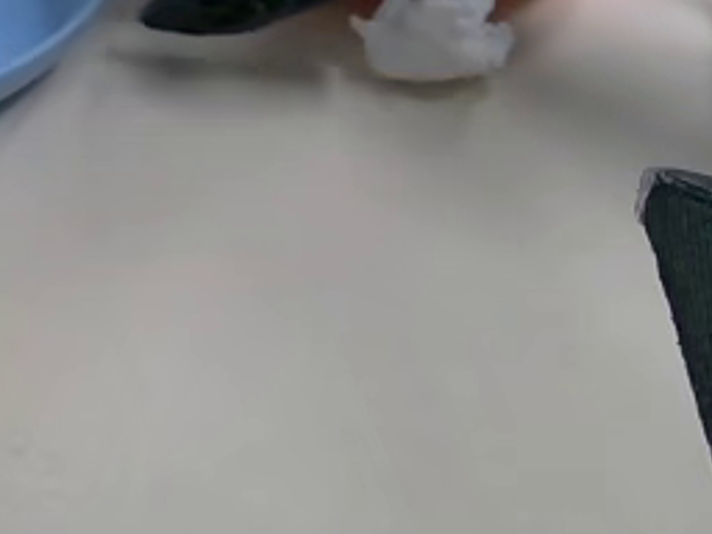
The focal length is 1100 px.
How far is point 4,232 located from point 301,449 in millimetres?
95

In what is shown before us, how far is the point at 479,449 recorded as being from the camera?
0.245m

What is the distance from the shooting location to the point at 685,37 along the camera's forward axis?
37.9 cm

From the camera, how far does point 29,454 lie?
0.226 metres

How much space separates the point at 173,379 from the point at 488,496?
0.070 metres

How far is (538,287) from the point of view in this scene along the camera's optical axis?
28.4cm

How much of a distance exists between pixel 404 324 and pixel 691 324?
0.167 m

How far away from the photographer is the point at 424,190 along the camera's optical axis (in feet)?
0.994

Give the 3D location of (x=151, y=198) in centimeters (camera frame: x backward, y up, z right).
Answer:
(-28.6, 1.8, -5.4)

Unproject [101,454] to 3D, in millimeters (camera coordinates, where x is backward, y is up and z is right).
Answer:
(-229, -40, -53)

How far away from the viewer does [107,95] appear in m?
0.312

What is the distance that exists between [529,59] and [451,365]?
0.440ft

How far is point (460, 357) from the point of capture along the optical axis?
26.3 cm

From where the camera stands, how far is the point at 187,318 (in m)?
0.259

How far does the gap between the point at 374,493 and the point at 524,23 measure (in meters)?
0.196

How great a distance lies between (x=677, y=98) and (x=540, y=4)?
0.059 metres

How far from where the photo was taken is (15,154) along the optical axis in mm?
290

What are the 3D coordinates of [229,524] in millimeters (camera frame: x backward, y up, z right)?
(-222, -51, -26)
